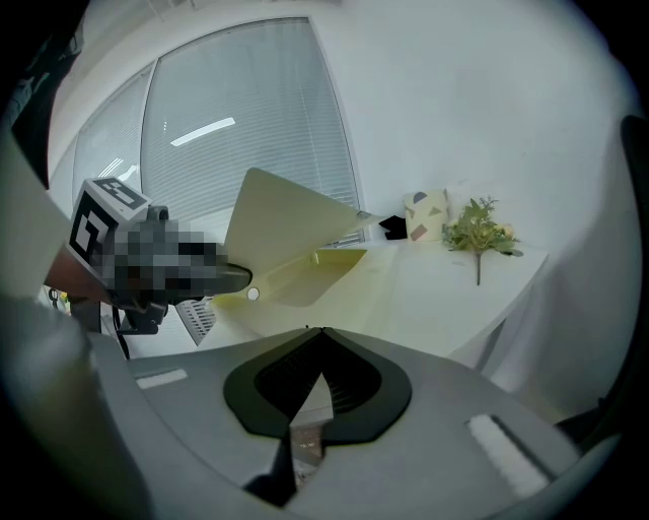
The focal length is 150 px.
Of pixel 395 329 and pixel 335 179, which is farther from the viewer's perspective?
pixel 335 179

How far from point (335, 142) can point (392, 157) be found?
0.939 ft

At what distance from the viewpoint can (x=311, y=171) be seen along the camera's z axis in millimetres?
638

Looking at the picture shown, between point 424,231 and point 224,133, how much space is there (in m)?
0.965

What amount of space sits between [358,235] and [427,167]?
444 millimetres

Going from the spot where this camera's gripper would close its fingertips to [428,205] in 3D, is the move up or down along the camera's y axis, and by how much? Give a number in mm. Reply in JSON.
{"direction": "up", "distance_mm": 230}

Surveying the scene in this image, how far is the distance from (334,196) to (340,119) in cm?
38.9

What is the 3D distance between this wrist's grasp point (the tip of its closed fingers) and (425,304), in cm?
19.1

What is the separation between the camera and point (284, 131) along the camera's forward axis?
0.574 metres

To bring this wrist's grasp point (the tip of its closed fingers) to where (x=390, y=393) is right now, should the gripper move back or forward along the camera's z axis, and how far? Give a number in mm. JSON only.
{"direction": "back", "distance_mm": 62}

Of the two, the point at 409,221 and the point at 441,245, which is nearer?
the point at 441,245

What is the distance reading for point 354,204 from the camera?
70.0cm

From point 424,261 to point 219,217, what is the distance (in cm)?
81.2

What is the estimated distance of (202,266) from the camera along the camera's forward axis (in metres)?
0.119

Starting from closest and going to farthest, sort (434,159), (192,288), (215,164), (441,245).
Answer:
(192,288) → (441,245) → (434,159) → (215,164)

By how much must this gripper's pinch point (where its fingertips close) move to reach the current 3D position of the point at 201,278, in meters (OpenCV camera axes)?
(-0.105, -0.032, 0.009)

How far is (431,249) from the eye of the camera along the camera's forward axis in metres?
0.420

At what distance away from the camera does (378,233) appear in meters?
0.699

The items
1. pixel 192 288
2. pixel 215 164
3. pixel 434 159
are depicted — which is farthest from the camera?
pixel 215 164

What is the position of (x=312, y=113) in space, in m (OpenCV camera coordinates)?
(-0.059, -0.675, 0.569)

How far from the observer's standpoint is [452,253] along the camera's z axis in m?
0.349

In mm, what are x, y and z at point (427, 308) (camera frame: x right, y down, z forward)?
(151, 77, 196)

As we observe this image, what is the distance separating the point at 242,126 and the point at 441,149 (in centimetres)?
86.0

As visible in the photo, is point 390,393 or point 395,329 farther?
point 395,329

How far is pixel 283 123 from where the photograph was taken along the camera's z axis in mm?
563

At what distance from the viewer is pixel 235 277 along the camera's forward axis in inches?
5.53

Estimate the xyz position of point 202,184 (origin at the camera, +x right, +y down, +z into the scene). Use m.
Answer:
(-0.576, -0.335, 0.566)
